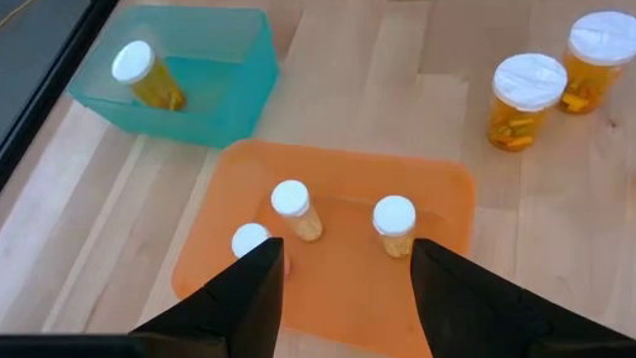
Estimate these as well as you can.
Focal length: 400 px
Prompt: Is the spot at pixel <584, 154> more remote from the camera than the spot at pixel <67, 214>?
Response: No.

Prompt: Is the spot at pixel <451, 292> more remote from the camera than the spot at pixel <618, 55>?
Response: No.

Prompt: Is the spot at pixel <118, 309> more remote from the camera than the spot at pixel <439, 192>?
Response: Yes.

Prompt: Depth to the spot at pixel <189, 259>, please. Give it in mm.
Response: 283 mm.

